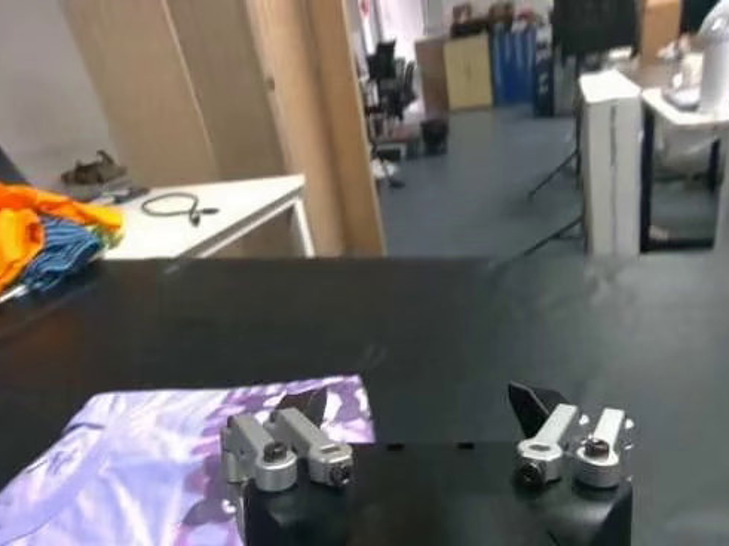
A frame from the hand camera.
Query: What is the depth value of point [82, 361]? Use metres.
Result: 0.619
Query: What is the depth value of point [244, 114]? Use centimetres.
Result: 224.1
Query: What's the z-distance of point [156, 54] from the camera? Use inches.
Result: 91.8
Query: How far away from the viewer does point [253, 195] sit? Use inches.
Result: 53.2
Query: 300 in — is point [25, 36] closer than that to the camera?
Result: yep
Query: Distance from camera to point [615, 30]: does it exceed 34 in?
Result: yep
